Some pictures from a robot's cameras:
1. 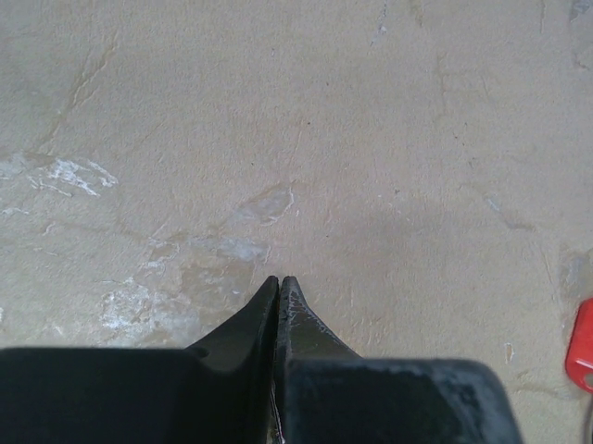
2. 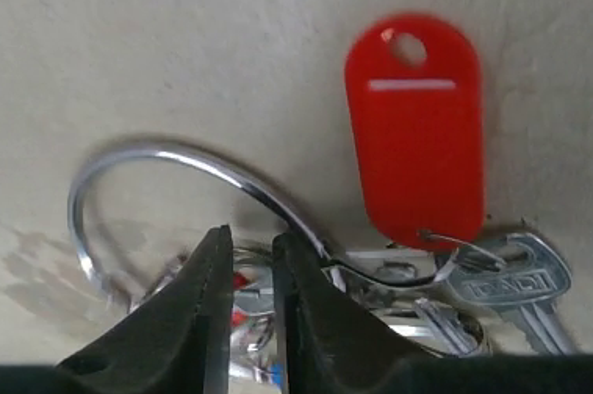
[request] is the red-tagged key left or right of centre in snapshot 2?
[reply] right
